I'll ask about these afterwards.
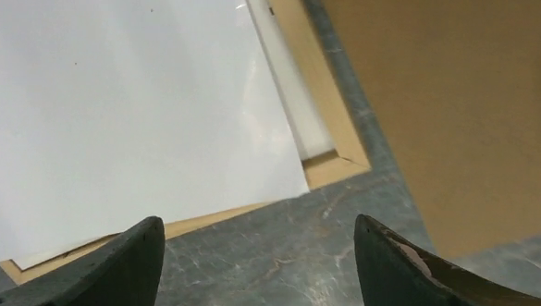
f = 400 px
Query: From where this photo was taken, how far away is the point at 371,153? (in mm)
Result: Around 262 mm.
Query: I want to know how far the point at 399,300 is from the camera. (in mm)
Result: Somewhere near 98 mm.
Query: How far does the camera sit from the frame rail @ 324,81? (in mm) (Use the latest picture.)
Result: The frame rail @ 324,81 sits about 236 mm away.
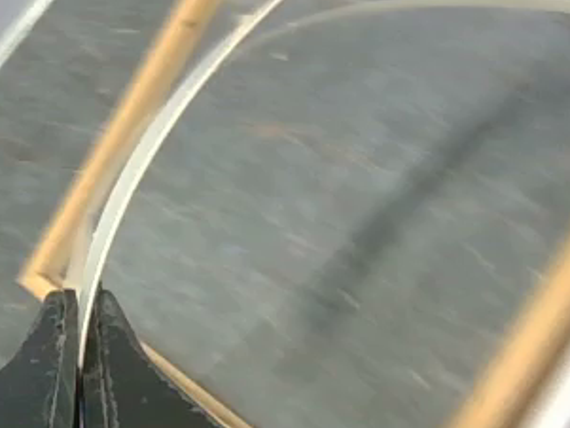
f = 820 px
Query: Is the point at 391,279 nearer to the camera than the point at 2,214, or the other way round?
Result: The point at 391,279.
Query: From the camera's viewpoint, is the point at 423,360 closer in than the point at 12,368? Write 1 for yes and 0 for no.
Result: 0
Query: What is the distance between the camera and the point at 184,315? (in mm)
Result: About 560 mm.
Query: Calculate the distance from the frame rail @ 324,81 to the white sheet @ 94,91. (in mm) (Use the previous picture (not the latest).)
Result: Best guess: 157 mm.
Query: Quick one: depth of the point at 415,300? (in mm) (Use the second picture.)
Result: Approximately 501 mm.
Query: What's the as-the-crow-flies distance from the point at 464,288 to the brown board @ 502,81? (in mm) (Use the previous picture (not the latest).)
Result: Around 187 mm.
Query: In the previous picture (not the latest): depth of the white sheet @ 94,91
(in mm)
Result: I'd say 274 mm.
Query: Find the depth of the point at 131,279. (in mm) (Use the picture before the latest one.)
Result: 108 mm, roughly.
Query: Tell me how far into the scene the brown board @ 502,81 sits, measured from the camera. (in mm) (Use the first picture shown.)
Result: About 229 mm.
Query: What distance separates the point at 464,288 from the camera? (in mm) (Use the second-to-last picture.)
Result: Roughly 80 mm.
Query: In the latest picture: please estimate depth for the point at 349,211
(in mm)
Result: 534 mm from the camera.
